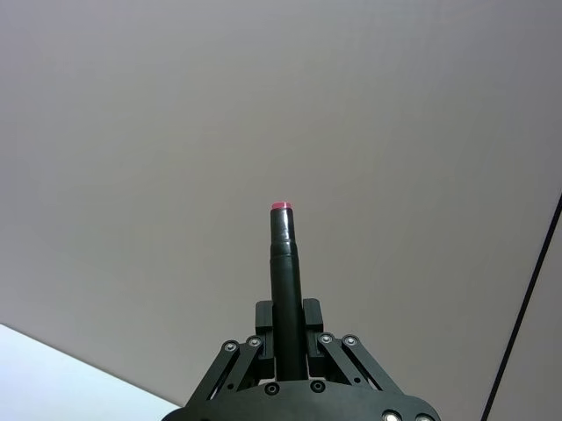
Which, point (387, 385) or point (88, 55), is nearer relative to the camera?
point (387, 385)

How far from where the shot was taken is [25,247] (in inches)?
17.26

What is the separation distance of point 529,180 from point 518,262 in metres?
0.065

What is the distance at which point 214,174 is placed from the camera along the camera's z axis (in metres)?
0.346

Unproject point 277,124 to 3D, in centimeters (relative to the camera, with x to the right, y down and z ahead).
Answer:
(-0.2, -8.0, 32.0)

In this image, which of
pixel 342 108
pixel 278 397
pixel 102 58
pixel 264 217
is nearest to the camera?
pixel 278 397

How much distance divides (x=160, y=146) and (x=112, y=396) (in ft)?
0.910

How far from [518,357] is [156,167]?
0.375 m

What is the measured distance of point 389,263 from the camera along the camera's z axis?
11.91 inches

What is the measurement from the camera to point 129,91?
0.366 metres

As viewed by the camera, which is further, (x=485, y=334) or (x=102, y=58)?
(x=102, y=58)

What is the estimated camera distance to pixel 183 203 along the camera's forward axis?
36.1 cm

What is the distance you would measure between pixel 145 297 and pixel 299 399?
33.6 cm

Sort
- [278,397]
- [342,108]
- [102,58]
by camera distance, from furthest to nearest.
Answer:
[102,58], [342,108], [278,397]

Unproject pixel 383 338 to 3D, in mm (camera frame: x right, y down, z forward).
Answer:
(94, 116, 312)

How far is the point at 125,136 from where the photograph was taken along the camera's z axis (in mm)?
374

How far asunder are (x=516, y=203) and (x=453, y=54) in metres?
0.126

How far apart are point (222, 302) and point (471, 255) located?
0.778 ft

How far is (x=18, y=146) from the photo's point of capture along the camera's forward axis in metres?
0.423

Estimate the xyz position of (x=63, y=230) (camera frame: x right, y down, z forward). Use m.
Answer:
(-0.261, 0.024, 0.416)

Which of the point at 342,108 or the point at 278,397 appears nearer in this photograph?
the point at 278,397

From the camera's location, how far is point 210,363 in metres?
0.373

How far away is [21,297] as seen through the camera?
451 mm
